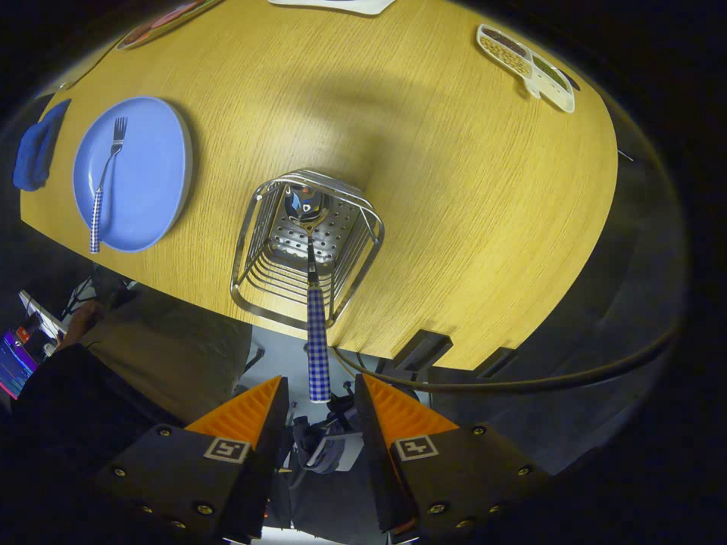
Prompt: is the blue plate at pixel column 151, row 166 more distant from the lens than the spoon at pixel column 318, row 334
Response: yep

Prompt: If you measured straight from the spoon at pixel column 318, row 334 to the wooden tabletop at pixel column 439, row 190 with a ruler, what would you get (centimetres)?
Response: 18.0 centimetres

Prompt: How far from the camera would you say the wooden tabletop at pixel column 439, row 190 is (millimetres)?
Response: 215 millimetres

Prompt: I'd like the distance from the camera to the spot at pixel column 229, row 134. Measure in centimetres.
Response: 16.9 centimetres

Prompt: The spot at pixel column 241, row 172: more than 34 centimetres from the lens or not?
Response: nope

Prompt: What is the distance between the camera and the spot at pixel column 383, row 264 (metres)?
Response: 0.253 metres

